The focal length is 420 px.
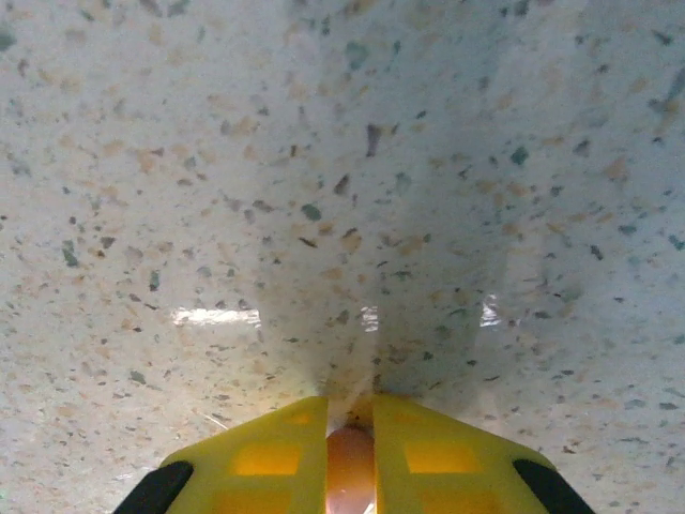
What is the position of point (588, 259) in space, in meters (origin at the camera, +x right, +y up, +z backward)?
(0.041, 0.000, -0.069)

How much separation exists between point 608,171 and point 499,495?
0.05 m

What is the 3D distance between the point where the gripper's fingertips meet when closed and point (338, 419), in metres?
0.004

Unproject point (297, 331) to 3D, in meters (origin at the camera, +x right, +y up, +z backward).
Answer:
(-0.009, -0.014, -0.083)

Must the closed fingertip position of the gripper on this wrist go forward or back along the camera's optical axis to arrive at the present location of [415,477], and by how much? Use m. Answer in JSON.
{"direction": "back", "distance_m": 0.034}

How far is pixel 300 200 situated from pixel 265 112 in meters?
0.01

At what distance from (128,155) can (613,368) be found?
0.10 m

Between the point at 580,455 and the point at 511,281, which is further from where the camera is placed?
the point at 580,455

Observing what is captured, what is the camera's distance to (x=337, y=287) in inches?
3.02

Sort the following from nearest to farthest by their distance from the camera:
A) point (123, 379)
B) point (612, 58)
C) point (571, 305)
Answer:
point (612, 58), point (571, 305), point (123, 379)

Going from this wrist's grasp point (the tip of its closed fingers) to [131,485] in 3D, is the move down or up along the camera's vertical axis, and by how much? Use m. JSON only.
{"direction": "down", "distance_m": 0.029}

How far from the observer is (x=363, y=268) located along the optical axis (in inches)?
2.91

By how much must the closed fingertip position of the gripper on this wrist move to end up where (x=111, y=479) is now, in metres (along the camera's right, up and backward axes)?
(-0.067, -0.027, -0.024)

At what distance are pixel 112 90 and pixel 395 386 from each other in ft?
0.24

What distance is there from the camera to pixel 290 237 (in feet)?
0.24

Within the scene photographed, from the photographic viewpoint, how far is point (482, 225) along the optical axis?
0.223 feet

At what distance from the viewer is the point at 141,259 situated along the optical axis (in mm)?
77

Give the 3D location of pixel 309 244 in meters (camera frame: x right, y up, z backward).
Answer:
(-0.006, 0.003, -0.072)

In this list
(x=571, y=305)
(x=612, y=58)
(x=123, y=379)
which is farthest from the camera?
(x=123, y=379)

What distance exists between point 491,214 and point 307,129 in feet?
0.10

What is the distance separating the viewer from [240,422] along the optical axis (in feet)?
0.33

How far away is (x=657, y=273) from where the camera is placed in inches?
2.73

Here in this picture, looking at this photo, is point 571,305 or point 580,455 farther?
point 580,455

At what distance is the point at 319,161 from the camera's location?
0.212 ft

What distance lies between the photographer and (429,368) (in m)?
0.09
